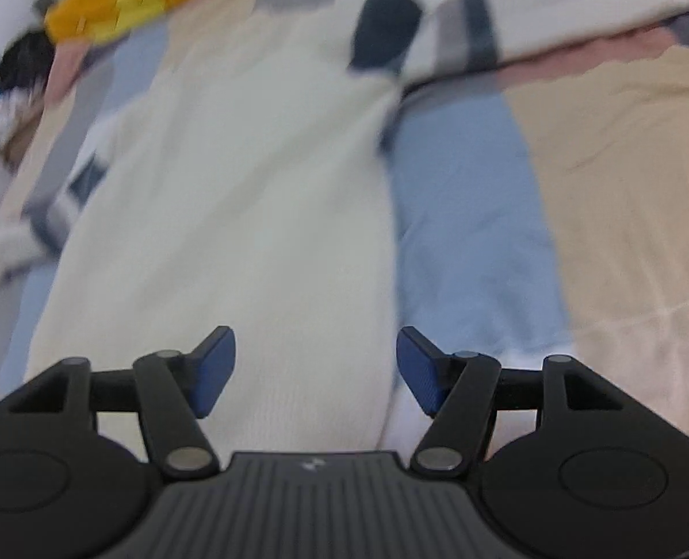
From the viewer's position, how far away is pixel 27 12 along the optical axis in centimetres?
110.6

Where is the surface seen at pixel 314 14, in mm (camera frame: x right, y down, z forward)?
(-37, -367, 512)

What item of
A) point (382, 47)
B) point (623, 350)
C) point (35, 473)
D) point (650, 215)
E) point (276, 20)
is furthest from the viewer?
point (276, 20)

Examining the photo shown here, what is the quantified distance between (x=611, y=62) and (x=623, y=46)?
3.7cm

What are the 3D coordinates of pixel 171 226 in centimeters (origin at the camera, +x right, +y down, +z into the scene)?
(-17.8, -5.3, 41.6)

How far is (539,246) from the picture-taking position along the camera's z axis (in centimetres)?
28.3

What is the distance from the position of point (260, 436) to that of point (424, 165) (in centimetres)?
26.0

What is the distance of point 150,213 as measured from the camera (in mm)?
439

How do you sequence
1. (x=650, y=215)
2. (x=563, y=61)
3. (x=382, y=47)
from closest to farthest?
1. (x=650, y=215)
2. (x=563, y=61)
3. (x=382, y=47)

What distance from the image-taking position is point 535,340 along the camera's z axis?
255mm

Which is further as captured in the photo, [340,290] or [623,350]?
[340,290]

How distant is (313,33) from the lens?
0.490 m

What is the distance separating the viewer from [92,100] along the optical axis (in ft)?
2.718

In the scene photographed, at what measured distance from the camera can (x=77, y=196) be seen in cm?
61.0

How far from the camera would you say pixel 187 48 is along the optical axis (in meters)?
0.729

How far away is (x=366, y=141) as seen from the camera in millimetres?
374

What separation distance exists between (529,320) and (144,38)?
3.326ft

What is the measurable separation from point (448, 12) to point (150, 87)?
1.900 ft

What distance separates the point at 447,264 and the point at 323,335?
0.103 meters

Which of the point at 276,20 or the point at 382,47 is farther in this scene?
the point at 276,20

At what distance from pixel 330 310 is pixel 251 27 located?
0.499 metres

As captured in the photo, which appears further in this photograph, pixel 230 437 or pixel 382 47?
pixel 382 47

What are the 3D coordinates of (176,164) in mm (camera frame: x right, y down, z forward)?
(-200, -135, 470)
